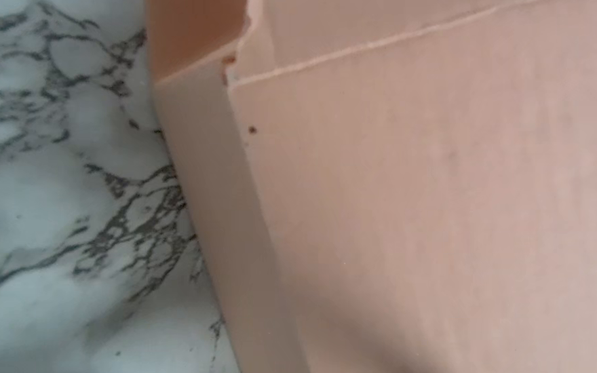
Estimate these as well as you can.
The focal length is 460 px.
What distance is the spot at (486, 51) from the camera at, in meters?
0.073 meters, roughly.
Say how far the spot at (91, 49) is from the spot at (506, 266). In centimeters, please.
Close to 9.7 centimeters.
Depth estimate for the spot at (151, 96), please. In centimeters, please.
It's about 11.5 centimeters away.
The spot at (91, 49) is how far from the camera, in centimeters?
I'd estimate 10.5 centimeters.
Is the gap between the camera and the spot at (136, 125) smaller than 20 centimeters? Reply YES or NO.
YES
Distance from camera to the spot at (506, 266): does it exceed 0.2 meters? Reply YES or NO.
NO
